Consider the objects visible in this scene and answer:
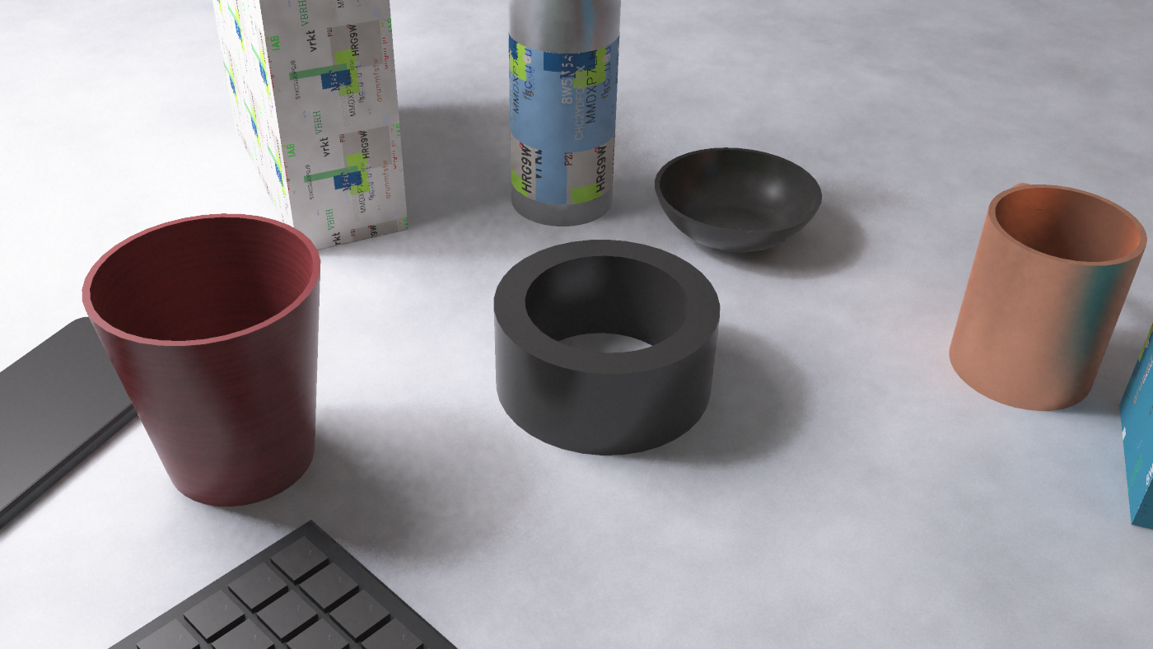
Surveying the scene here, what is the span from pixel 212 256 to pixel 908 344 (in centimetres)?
34.4

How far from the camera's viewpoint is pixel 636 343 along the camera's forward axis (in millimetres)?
587

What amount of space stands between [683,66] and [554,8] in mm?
272

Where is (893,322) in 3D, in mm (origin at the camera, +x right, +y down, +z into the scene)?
(167, -1, 606)

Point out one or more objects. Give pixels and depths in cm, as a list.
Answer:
- bowl (737, 198): 69.2 cm
- mug (1042, 301): 51.7 cm

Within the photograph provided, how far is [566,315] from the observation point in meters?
0.580

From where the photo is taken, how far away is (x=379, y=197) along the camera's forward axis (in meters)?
0.646

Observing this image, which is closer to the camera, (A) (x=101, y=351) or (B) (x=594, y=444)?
(B) (x=594, y=444)

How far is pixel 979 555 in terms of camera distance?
478 mm

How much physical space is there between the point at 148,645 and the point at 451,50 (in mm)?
557

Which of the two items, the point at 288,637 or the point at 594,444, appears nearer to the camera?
the point at 288,637

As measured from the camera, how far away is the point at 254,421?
460 mm

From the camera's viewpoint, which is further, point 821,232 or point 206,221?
point 821,232

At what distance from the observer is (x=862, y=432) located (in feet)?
1.762

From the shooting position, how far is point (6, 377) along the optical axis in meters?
0.543

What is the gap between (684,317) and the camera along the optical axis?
546mm

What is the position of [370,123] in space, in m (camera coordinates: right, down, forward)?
(-0.111, -0.108, 0.617)

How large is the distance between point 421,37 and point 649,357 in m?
0.472
